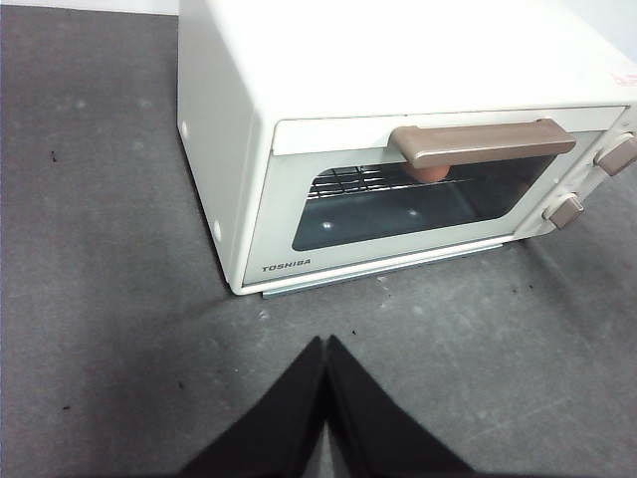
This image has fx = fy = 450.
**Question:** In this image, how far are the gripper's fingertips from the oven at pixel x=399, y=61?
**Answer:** My estimate: 8.7 inches.

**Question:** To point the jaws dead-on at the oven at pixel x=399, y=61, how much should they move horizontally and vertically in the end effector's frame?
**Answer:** You'd move 1.8 inches to the right and 3.0 inches up.

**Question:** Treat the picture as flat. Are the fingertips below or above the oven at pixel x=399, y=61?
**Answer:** In the picture, the fingertips are below the oven at pixel x=399, y=61.

